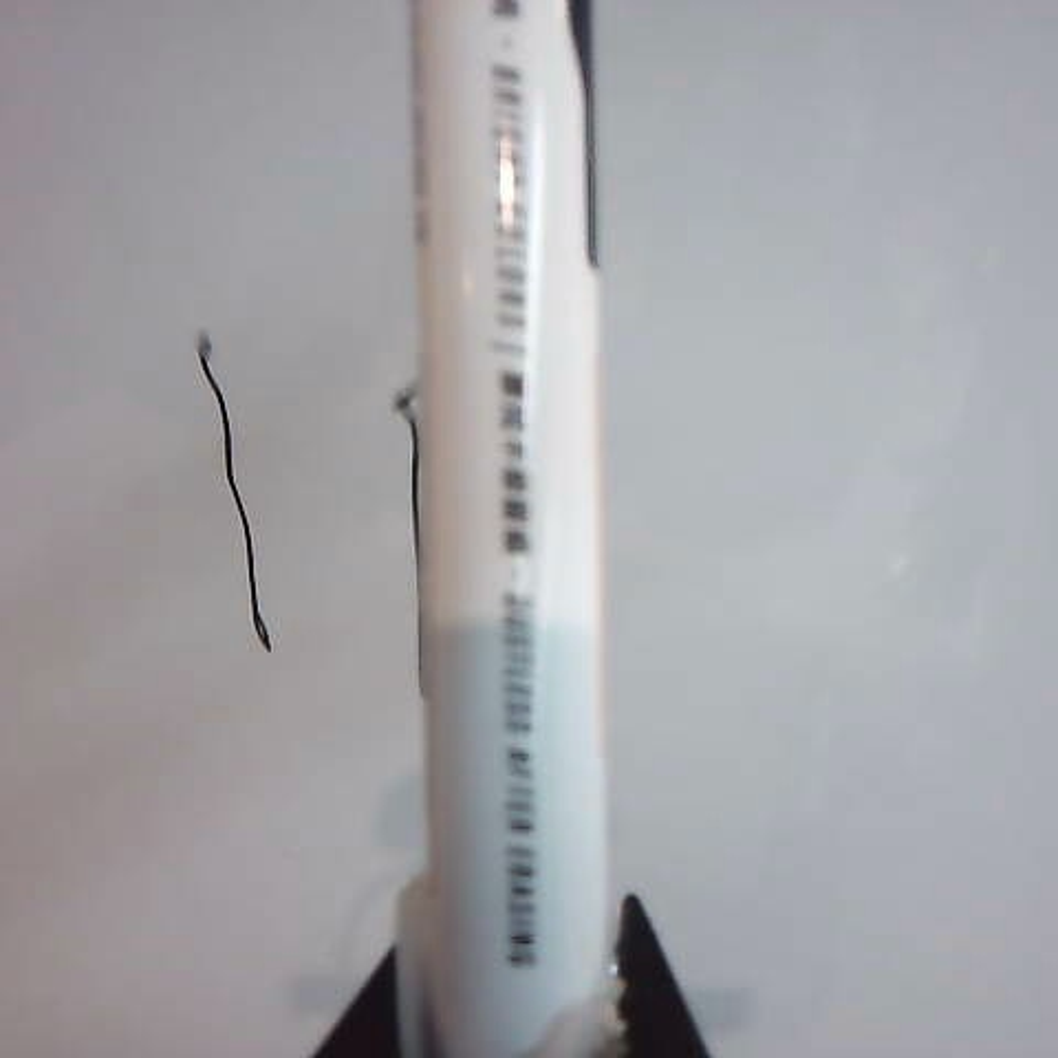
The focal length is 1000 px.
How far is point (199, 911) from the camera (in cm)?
50.2
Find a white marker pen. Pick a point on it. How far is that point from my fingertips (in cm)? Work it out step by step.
Where the fingertips would meet: at (536, 916), depth: about 9.6 cm
White marker pen: at (508, 915), depth: about 7.7 cm
Forward = object depth - fingertip depth = 7.7 - 9.6 = -1.9 cm
Right of the fingertips: about 0.0 cm
Down from the fingertips: about -0.7 cm
Total distance = sqrt(forward^2 + right^2 + down^2) = sqrt((-1.9)^2 + 0.0^2 + (-0.7)^2) = 2.0 cm
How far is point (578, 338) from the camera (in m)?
0.078
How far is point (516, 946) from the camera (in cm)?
7.7
